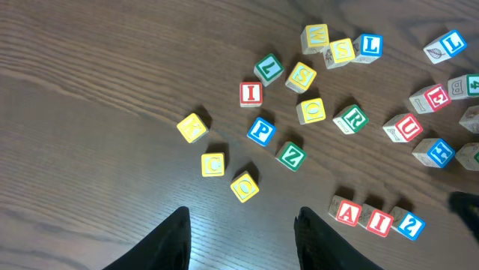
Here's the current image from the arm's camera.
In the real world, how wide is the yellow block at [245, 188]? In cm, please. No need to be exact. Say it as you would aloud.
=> Three centimetres.
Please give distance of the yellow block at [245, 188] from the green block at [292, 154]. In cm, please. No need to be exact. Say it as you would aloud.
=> Eight centimetres.
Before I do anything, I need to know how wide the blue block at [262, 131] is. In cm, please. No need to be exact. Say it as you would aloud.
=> Three centimetres.
